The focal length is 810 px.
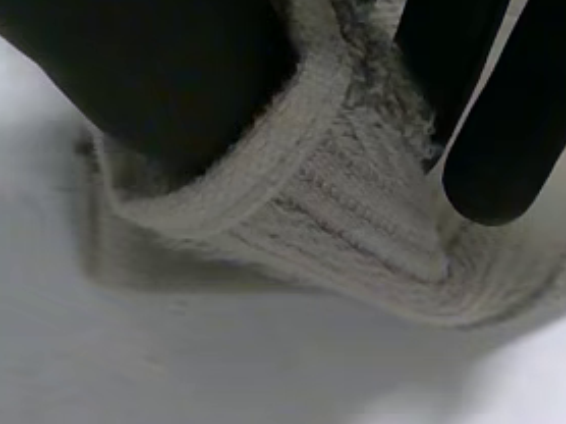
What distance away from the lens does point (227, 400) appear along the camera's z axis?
13.6cm

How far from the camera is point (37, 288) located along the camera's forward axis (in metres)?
0.13

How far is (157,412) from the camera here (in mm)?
128

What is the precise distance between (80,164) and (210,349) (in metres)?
0.04

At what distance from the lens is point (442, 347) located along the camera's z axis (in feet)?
0.56

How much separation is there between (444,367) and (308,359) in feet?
0.12

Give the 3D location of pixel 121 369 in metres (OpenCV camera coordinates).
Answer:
(-0.025, 0.025, 0.129)

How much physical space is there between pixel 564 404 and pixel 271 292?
0.08 m

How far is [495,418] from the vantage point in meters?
0.17

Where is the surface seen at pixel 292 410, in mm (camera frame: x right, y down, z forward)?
(2, 35, 141)

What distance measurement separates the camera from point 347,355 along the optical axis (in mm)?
156

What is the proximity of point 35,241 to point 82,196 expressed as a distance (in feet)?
0.04

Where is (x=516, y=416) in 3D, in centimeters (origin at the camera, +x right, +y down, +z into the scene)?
(5.1, 4.5, 17.1)

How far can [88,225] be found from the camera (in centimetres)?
14.1

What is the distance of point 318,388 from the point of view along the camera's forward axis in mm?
148

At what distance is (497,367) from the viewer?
0.18 meters
